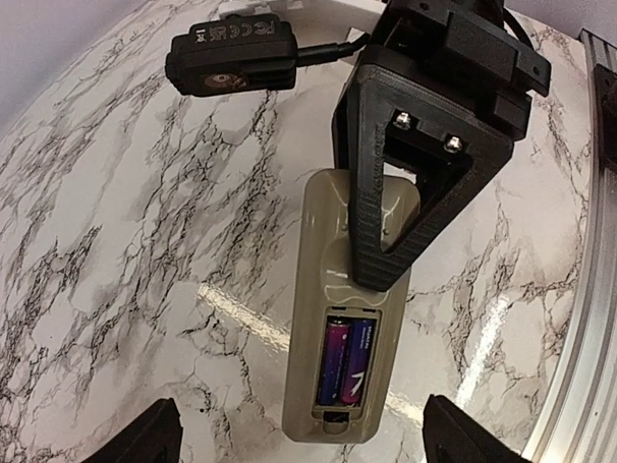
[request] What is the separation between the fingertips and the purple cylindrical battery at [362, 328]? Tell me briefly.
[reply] Right now, the purple cylindrical battery at [362, 328] is 2.2 inches from the gripper tips.
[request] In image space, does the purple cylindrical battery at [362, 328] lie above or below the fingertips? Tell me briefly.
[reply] The purple cylindrical battery at [362, 328] appears above the fingertips in the frame.
